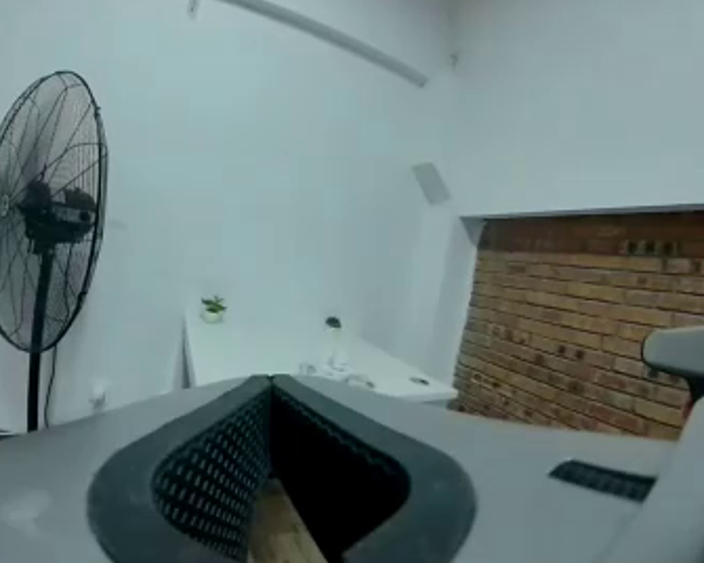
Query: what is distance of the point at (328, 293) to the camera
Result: 1.38 metres
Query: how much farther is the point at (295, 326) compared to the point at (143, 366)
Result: 0.31 metres
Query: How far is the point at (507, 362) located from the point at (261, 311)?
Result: 1.06 metres
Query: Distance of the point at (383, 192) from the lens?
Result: 1.46 metres
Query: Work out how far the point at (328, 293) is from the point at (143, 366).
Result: 0.80 metres
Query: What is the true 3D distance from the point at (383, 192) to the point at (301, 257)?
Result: 0.51 metres
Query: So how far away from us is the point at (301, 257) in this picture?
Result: 1.28 metres
